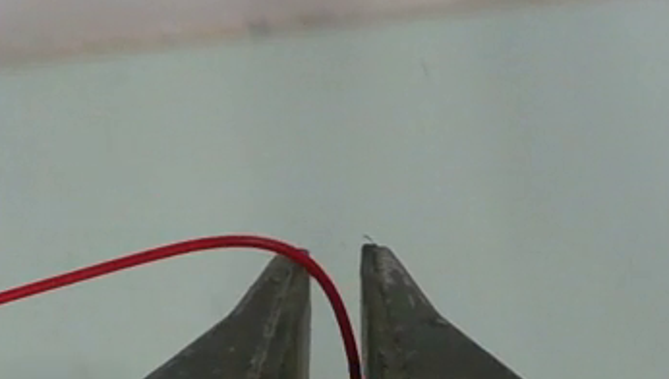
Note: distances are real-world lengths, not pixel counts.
**Now find how far point column 664, row 132 is from point column 615, row 240. A rough figure will do. Don't use digits.**
nine centimetres

**Distance of point column 399, row 43 from the lens? A rough figure will do. Don't use digits.**
sixty-two centimetres

**Tell me how far into the scene point column 157, row 349 sits, measured from the camera. A rough figure will do. Don't use digits.**
forty-nine centimetres

**Please compare point column 546, row 109 and point column 256, row 24 and say which is nearer to the camera.**
point column 546, row 109

**Pick the nearer of point column 664, row 132 and point column 202, row 18.**
point column 664, row 132

**How far off is point column 615, row 240 from whoever took this picture? A rough figure will do. Don't use digits.**
forty-eight centimetres

